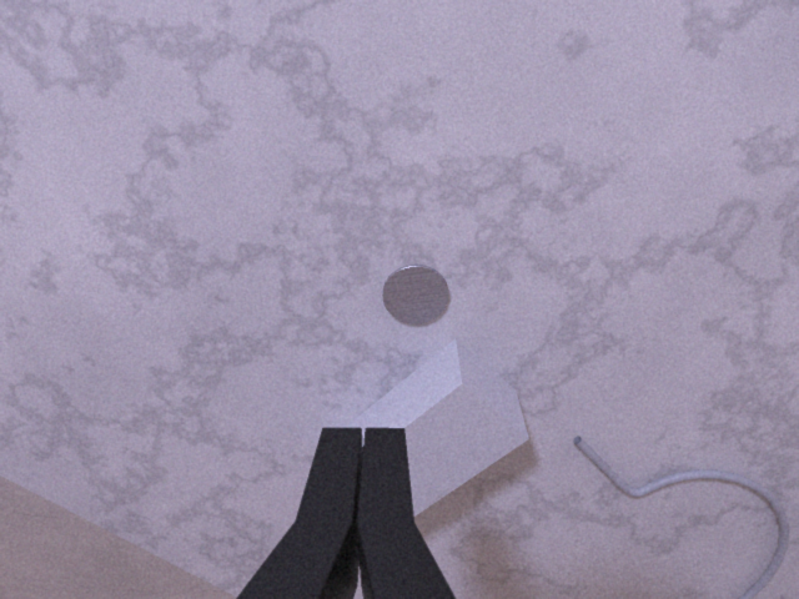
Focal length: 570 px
Lateral offset direction of the block at <450, 421> relative to the TCP: left or right? Reply in plain English. Right.
how much do we translate the arm in the plane perpendicular to the gripper's axis to target the spot at <154, 180>
Reply in plain English. 80 millimeters to the left and 35 millimeters up, roughly.
Tell me the along-axis distance from the gripper's tips to the block at <450, 421>. Reply in plain English. I'd say 65 millimeters.
How far must I translate sideways so my jaws align with the coin at <415, 293>? Reply in plain English. Approximately 13 millimeters to the right.
The coin at <415, 293>: how far in front of the fingers, along the direction the hand points? Reply in plain English. The coin at <415, 293> is 94 millimeters ahead.
